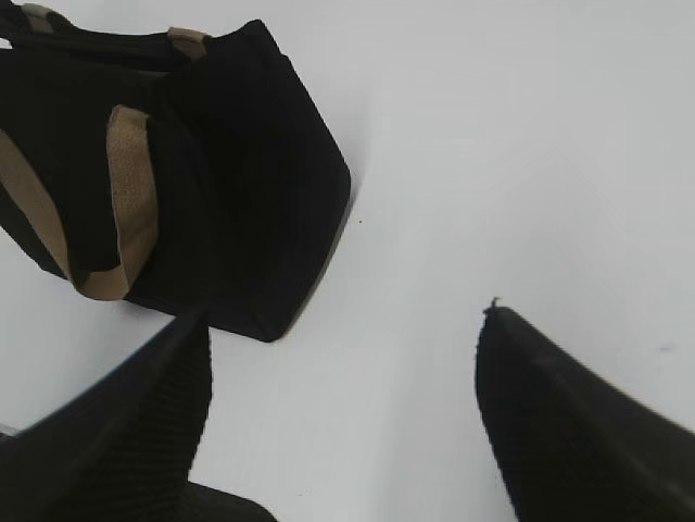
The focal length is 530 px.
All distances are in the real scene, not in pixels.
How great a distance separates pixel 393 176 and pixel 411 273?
3.79 inches

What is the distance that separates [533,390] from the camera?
0.091 meters

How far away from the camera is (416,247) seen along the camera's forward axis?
42.9 cm

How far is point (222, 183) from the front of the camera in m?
0.303

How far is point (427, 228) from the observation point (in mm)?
435

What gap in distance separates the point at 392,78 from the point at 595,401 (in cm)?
48.1

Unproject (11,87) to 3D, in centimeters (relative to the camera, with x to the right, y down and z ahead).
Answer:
(-20.3, -9.2, 32.1)

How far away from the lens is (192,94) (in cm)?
28.4

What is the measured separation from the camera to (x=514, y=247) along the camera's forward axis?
415mm

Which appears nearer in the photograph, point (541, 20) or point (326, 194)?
point (326, 194)

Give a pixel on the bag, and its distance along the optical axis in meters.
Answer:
[250, 163], 0.320 meters

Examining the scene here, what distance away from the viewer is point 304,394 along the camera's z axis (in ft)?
1.264

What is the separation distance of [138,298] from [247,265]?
0.132 metres

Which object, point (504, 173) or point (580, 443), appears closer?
point (580, 443)

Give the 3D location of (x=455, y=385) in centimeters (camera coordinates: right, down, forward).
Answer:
(7.3, 10.0, 37.0)

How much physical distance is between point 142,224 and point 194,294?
0.224ft

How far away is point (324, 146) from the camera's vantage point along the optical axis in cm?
38.5

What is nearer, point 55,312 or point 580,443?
point 580,443
